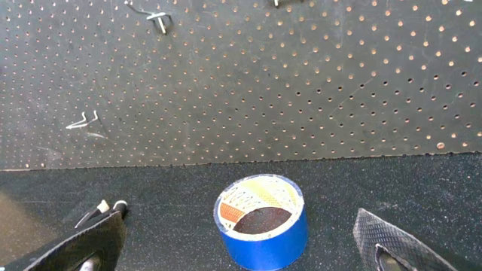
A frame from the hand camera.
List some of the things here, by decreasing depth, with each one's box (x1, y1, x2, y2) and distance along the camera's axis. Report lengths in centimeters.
metal pegboard hook: [66, 110, 99, 129]; 45.6 cm
black pegboard: [0, 0, 482, 169]; 40.8 cm
metal pegboard hook: [124, 1, 171, 35]; 32.8 cm
blue tape roll: [214, 175, 308, 270]; 21.9 cm

